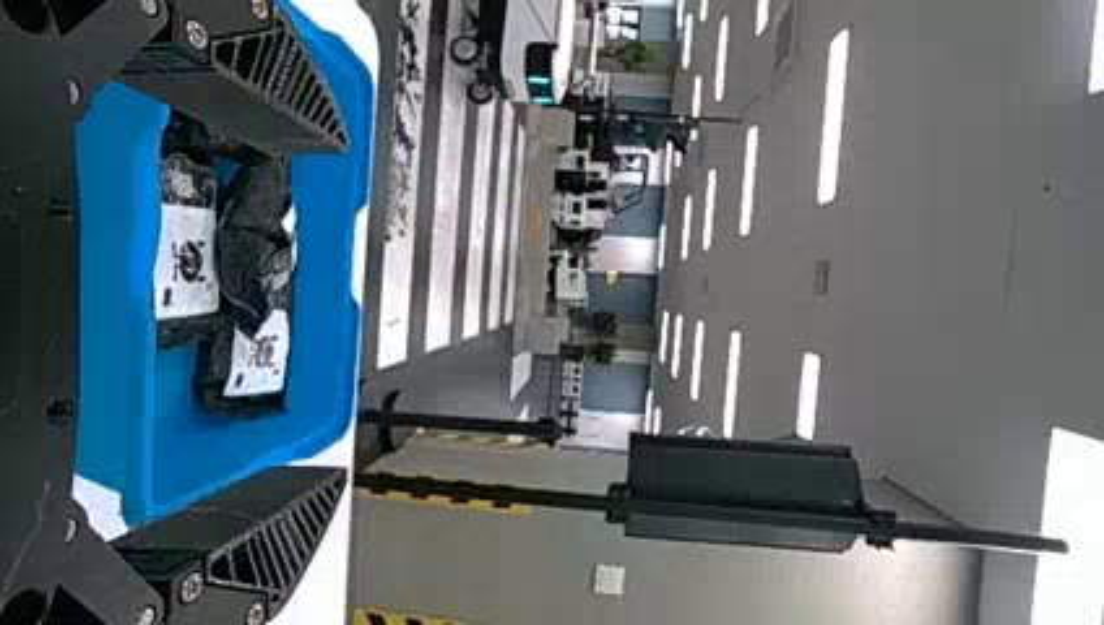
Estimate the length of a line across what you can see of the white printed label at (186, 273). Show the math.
Actual span ≈ 6.7 cm
Endpoints: (186, 207), (186, 316)
Span in the image = 316 - 207 = 109 px
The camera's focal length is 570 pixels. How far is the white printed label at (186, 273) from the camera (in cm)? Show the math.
Depth = focal length × actual span / span in the image = 570 × 6.7 / 109 = 35.0 cm
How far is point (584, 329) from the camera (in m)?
12.22
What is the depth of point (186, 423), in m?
0.39
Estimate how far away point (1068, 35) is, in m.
2.14
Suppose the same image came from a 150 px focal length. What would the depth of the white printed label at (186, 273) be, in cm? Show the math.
Depth = focal length × actual span / span in the image = 150 × 6.7 / 109 = 9.2 cm
